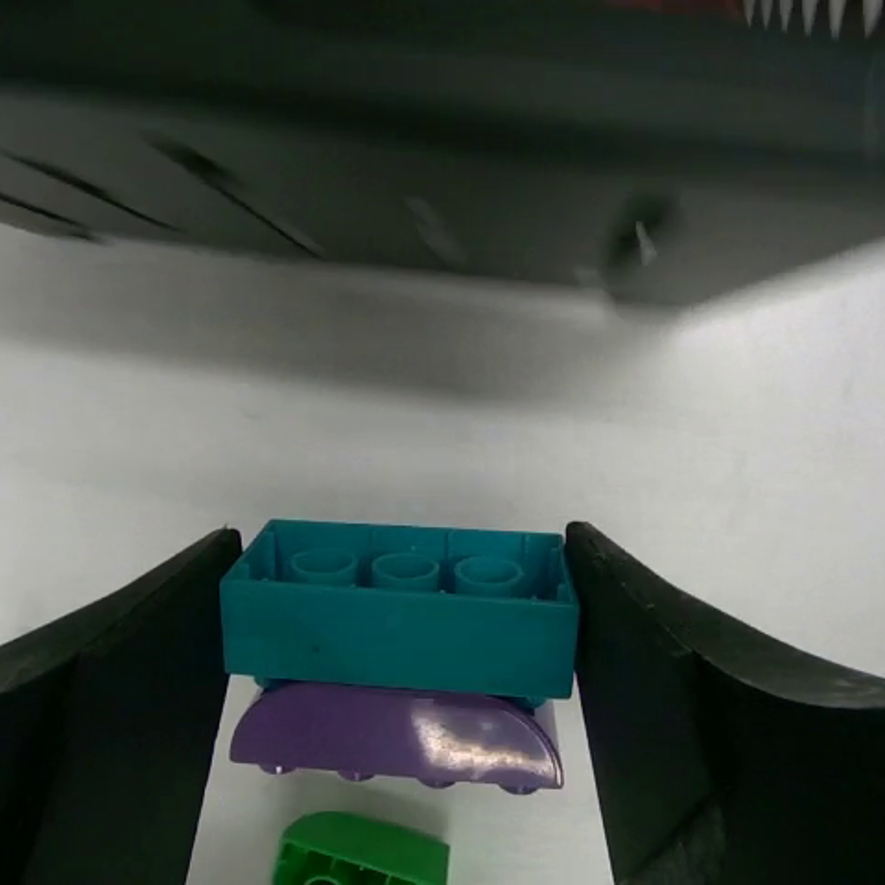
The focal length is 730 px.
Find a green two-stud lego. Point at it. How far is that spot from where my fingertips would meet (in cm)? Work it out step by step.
Where the fingertips would meet: pixel (404, 542), depth ≈ 14.9 cm
Green two-stud lego: pixel (329, 847), depth ≈ 20.0 cm
Forward = object depth - fingertip depth = 20.0 - 14.9 = 5.1 cm
Right of the fingertips ≈ -2.3 cm
Down from the fingertips ≈ 9.1 cm
Straight-line distance = sqrt(forward^2 + right^2 + down^2) = sqrt(5.1^2 + (-2.3)^2 + 9.1^2) = 10.7 cm
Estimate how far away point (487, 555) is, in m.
0.136
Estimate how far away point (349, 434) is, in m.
0.213
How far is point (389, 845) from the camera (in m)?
0.210
